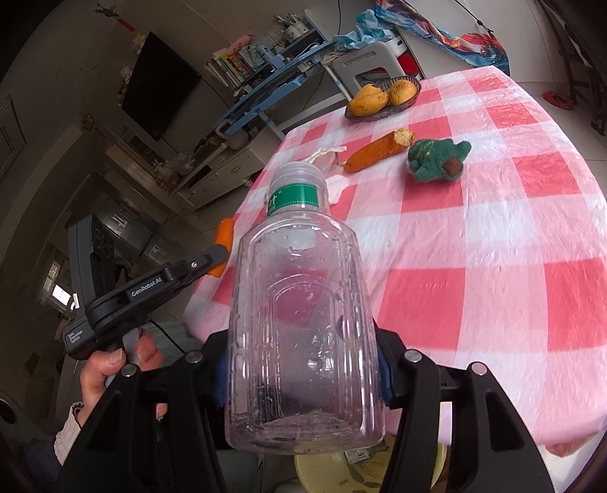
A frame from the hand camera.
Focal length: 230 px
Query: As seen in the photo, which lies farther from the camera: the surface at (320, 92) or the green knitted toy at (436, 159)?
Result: Of the pair the surface at (320, 92) and the green knitted toy at (436, 159), the one farther out is the surface at (320, 92).
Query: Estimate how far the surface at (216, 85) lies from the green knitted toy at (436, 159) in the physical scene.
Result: The distance of the green knitted toy at (436, 159) from the surface at (216, 85) is about 1917 mm.
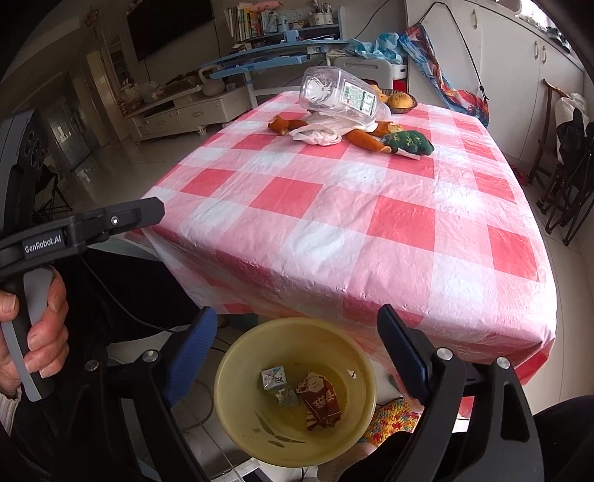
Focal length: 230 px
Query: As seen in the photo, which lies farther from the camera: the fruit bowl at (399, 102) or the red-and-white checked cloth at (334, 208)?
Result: Of the pair the fruit bowl at (399, 102) and the red-and-white checked cloth at (334, 208), the one farther out is the fruit bowl.
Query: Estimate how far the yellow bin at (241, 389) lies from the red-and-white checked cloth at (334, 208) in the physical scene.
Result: The distance of the red-and-white checked cloth at (334, 208) from the yellow bin at (241, 389) is about 321 mm.
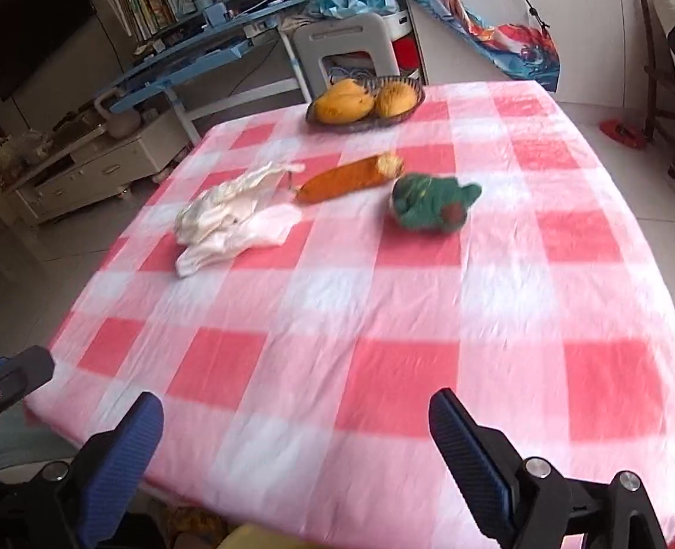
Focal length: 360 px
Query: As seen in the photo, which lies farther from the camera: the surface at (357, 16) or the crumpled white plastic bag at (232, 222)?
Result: Of the pair the surface at (357, 16) and the crumpled white plastic bag at (232, 222), the one farther out is the surface at (357, 16).
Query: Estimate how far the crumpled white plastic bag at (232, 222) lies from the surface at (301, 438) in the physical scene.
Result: The distance of the surface at (301, 438) from the crumpled white plastic bag at (232, 222) is about 173 mm.
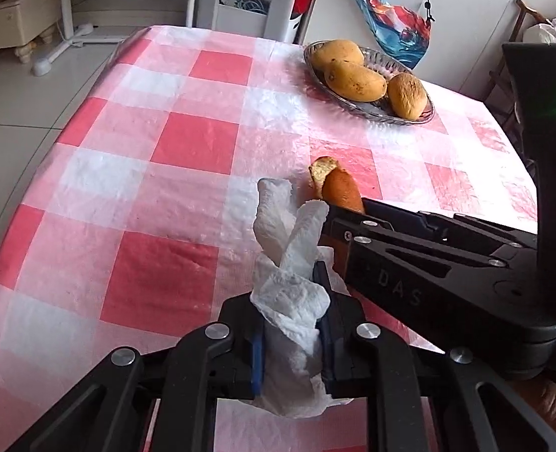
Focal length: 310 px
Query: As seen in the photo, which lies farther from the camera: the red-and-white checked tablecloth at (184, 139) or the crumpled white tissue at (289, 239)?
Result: Of the pair the red-and-white checked tablecloth at (184, 139) and the crumpled white tissue at (289, 239), the one farther out is the red-and-white checked tablecloth.
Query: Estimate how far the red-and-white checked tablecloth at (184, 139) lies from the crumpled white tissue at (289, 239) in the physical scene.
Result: The distance of the crumpled white tissue at (289, 239) from the red-and-white checked tablecloth at (184, 139) is about 139 mm.
